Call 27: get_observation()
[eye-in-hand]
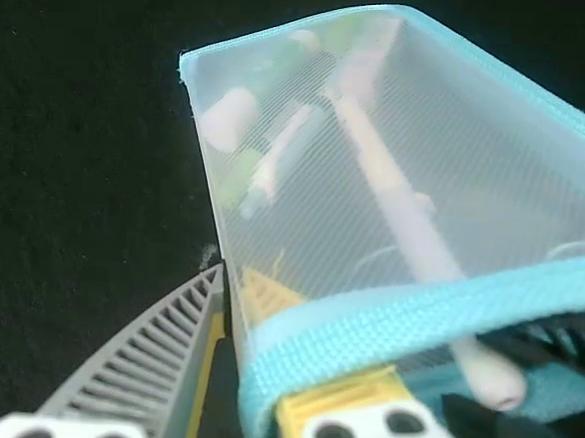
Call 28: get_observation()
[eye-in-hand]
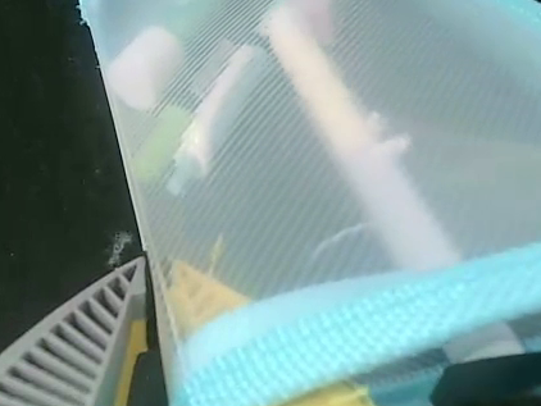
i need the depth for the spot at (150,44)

Maybe 248 millimetres.

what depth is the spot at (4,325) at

Close to 247 millimetres.

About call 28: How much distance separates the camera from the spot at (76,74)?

Roughly 254 millimetres.

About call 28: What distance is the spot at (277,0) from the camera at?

258 millimetres or so.

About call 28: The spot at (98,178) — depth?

253 millimetres.

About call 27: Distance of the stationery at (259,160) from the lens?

Roughly 221 millimetres.

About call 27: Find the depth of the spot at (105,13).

Depth: 260 millimetres.

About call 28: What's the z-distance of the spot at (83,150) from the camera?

That's 253 millimetres.

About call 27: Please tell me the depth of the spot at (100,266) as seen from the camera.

Somewhere near 257 millimetres.

